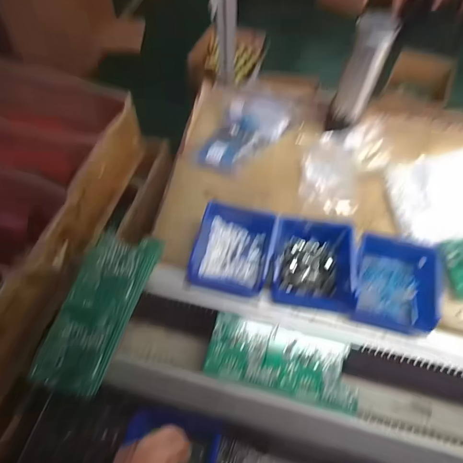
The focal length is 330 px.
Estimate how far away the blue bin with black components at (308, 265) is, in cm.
53.6
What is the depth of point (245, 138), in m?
0.652
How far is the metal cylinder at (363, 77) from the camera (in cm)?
58.3
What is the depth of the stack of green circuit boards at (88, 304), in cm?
50.2
